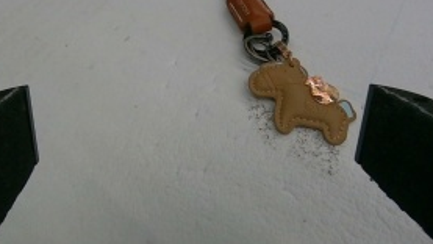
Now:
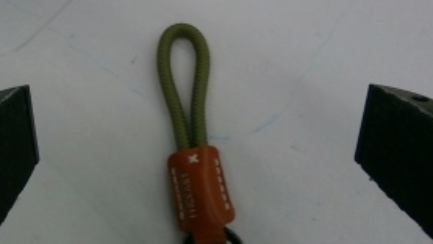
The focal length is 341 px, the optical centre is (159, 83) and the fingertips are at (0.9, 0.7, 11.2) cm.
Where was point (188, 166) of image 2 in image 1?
out of view
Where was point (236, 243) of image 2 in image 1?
[280, 28]
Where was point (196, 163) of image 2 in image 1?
out of view
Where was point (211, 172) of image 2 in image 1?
out of view
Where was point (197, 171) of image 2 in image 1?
out of view
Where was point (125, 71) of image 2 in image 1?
out of view
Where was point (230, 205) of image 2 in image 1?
[270, 11]
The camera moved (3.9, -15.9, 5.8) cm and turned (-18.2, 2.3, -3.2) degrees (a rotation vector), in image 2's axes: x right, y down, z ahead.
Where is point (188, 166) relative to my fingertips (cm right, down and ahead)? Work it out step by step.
Same point in image 1: out of view, so can't triangulate
Depth by eye: about 14.2 cm
Right of the camera = (x - centre x) * depth / focal length = (188 - 159) * 14.2 / 341 = 1.2 cm
Down from the camera = (y - centre y) * depth / focal length = (166 - 83) * 14.2 / 341 = 3.5 cm
From the fingertips = (right, down, depth) - fingertips = (1.2, 3.5, 14.2) - (0.9, 0.7, 11.2) = (0.3, 2.8, 3.0) cm
Between the fingers? no
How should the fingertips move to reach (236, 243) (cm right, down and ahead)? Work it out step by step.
Same point in image 1: (280, 28)
Lens distortion: small
Corrected for the turn = (280, 28) rotated by (18.2, -2.3, 3.2) degrees = (283, -84)
Shift in y = -84 - 243 = -327 px
Pixels from centre = -84 - 83 = -167 px
Depth = (focal length * move down - pixels from centre * move ahead) / shift = (341 * (-15.9) - (-167) * 5.8) / (-327) = (-5421.9 - (-968.6)) / (-327) = -4453.3 / (-327) = 13.6 cm
Right of the camera = (x - centre x) * depth / focal length = (236 - 159) * 13.6 / 341 = 3.1 cm
Down from the camera = (y - centre y) * depth / focal length = (243 - 83) * 13.6 / 341 = 6.4 cm
From the fingertips = (right, down, depth) - fingertips = (3.1, 6.4, 13.6) - (0.9, 0.7, 11.2) = (2.2, 5.7, 2.4) cm
Between the fingers? no
